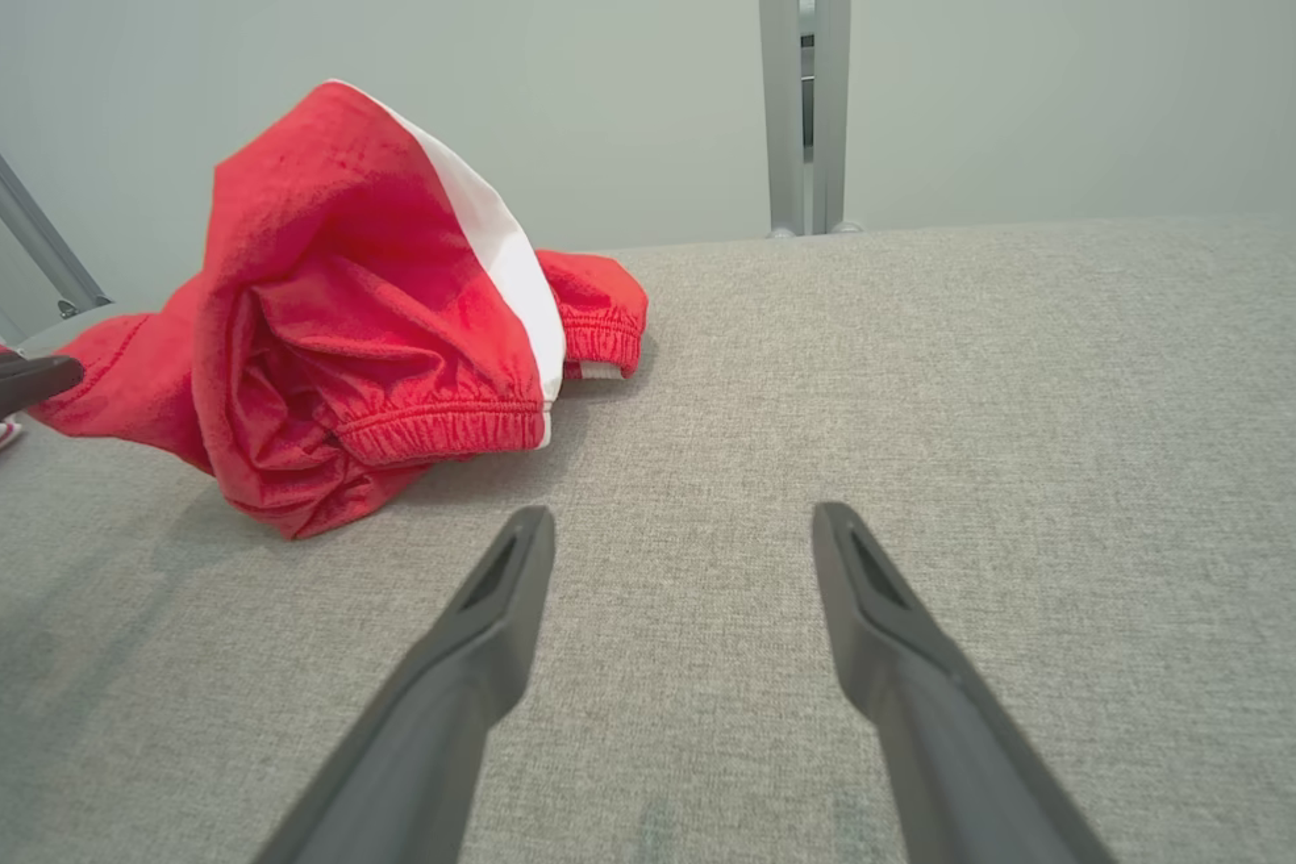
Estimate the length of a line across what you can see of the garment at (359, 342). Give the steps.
Real size ≈ 14.2 cm
Opposite edges: (245, 510), (475, 174)
Size in pixels = sqrt((475 - 245)^2 + (510 - 174)^2) = 407 px
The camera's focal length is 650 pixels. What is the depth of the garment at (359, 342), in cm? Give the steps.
Depth = focal length * real size / size in pixels = 650 * 14.2 / 407 = 22.7 cm
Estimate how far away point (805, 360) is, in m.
0.28
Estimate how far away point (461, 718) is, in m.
0.07
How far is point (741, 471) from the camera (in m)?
0.24
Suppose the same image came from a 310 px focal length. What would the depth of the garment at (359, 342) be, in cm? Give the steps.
Depth = focal length * real size / size in pixels = 310 * 14.2 / 407 = 10.8 cm
